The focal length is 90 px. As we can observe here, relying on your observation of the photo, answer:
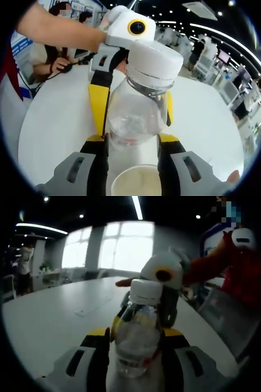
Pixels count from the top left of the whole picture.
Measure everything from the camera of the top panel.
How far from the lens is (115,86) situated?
28.5 centimetres

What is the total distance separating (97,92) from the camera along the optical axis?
0.092 m

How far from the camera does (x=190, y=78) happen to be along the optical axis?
2.304 metres

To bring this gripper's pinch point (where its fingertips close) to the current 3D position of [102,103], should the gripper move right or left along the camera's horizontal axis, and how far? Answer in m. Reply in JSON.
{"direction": "left", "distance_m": 0.044}

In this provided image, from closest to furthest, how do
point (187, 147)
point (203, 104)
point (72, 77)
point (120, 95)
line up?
point (120, 95), point (187, 147), point (72, 77), point (203, 104)

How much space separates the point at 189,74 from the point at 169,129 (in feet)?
10.322

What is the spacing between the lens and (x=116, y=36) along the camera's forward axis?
103 millimetres

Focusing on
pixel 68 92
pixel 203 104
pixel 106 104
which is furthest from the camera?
pixel 203 104

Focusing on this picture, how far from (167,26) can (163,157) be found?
5.082 metres

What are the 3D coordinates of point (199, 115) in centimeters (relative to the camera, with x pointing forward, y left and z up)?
(25.9, -26.4, -7.3)

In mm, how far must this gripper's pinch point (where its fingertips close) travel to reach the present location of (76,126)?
145

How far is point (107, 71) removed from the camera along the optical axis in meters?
0.111

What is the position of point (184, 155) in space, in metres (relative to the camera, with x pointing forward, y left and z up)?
(0.051, -0.045, -0.051)

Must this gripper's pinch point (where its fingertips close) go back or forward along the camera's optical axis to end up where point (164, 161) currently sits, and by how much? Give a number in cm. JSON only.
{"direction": "back", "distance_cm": 7.0}

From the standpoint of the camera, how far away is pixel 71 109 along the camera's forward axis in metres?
0.189

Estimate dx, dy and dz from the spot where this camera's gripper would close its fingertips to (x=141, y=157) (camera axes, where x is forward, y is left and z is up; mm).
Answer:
(17, -7, -70)

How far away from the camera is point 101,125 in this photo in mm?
88

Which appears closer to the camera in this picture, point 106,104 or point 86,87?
point 106,104

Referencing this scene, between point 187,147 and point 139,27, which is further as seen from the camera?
point 187,147

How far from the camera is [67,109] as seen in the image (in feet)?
0.606

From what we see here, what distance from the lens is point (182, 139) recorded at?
18.5 cm

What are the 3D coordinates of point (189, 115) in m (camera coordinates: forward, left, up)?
(0.249, -0.201, -0.068)

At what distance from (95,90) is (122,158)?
140mm

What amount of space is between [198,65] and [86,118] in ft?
9.263

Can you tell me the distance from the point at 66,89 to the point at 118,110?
27.0 cm

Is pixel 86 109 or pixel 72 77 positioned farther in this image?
pixel 72 77

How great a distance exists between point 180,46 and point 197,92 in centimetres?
360.8
